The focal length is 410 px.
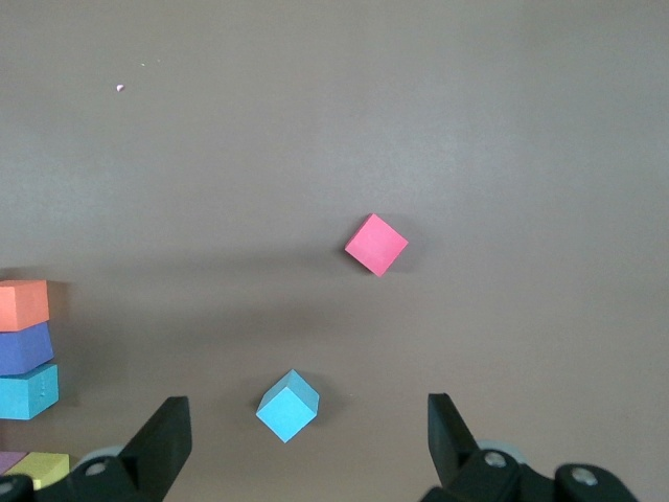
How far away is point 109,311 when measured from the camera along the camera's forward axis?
0.602 metres

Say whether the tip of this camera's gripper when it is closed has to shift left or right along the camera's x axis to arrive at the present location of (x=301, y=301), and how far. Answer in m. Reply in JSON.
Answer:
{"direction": "left", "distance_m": 0.041}

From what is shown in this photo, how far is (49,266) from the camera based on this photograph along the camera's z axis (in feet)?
1.962

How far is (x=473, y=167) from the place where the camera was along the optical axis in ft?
1.840

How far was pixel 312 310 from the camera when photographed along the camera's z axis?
59.1 cm

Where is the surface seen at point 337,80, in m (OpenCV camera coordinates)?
(0.000, -0.238, 0.555)

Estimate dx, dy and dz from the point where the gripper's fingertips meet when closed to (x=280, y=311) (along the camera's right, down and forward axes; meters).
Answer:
(-0.072, 0.026, 0.429)

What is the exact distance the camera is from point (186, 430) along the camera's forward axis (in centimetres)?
15.1

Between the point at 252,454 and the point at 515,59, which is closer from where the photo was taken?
the point at 515,59

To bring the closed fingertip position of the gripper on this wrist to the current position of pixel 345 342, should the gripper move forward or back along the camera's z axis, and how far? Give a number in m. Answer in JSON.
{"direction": "forward", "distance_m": 0.430}

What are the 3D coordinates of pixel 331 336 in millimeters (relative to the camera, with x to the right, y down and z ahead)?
(-8, 122, 594)

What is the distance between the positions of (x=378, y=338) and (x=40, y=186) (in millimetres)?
542

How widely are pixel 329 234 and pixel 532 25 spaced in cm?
39.3

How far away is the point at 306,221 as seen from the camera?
0.577 metres

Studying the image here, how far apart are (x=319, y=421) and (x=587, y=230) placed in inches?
18.82

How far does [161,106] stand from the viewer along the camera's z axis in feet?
1.861

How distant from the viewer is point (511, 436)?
601 mm

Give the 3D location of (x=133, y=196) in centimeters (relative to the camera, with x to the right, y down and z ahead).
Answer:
(-29.5, -8.2, 58.2)

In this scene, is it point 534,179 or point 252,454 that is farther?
point 252,454

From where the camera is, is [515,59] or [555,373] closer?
[515,59]

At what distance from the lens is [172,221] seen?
0.584m

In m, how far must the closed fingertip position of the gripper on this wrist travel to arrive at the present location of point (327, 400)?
0.470

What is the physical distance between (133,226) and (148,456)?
1.769 ft

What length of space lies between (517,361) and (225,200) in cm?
48.5

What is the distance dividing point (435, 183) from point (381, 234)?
0.391 ft
